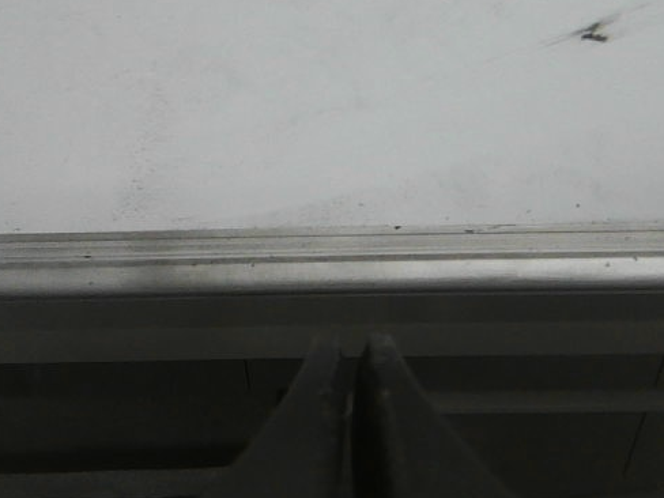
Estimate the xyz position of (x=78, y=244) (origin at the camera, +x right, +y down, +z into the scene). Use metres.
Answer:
(-0.078, -0.002, 0.211)

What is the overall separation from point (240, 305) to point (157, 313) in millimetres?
25

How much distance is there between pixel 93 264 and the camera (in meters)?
0.210

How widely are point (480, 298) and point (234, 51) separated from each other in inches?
4.28

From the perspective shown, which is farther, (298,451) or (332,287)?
(332,287)

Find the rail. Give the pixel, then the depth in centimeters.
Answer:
(353, 261), 20.6 centimeters

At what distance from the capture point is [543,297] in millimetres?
201

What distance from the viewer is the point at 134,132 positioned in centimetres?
21.1

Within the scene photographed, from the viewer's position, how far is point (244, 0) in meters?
0.210

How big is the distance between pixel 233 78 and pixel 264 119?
0.017 m

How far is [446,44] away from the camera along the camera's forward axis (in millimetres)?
207

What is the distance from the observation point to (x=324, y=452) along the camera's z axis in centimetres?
8.0

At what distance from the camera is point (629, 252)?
7.95 inches

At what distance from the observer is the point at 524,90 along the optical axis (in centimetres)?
20.6

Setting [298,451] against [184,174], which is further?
[184,174]

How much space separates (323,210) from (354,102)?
0.035 meters

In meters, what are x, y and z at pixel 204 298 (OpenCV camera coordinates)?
(-0.039, 0.015, 0.207)
